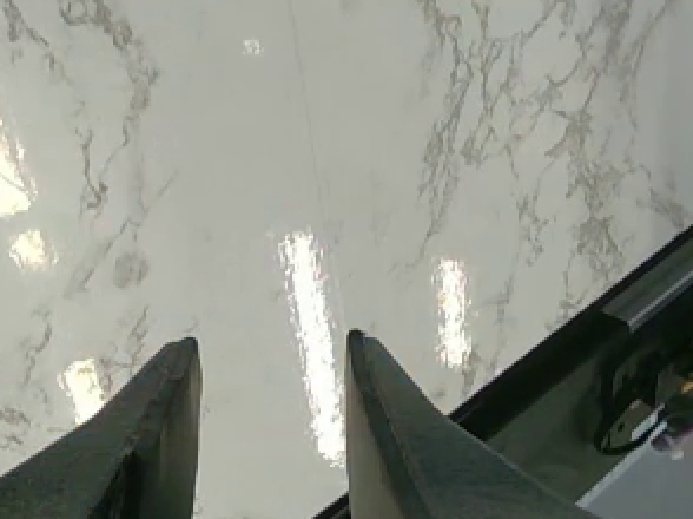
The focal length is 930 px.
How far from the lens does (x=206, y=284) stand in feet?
1.04

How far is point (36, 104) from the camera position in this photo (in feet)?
0.82

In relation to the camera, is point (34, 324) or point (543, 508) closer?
point (543, 508)

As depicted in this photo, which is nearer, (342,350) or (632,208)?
(342,350)

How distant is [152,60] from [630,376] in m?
0.39

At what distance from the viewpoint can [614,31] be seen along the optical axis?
426 millimetres

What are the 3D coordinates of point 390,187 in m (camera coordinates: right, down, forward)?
(0.016, -0.028, 0.363)

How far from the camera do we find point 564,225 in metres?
0.46

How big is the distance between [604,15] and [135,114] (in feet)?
0.78

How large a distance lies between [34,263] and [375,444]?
0.19 metres

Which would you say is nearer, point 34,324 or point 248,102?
point 34,324

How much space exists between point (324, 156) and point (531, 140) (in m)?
0.12

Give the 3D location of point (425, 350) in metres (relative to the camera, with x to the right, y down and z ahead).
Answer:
(0.035, 0.041, 0.424)

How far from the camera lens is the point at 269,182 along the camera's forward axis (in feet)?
1.05

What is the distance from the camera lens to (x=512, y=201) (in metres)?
0.42

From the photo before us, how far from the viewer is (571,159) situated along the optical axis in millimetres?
444

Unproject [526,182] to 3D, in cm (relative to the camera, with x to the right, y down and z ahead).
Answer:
(8.1, -3.5, 42.6)

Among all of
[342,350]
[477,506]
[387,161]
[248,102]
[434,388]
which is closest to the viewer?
[477,506]

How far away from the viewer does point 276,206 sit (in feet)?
1.07

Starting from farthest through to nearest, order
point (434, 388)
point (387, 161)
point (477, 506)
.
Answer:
1. point (434, 388)
2. point (387, 161)
3. point (477, 506)

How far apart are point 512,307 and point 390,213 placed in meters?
0.12

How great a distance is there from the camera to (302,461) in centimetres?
39.6

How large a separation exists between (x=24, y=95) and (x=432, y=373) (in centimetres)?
24.8
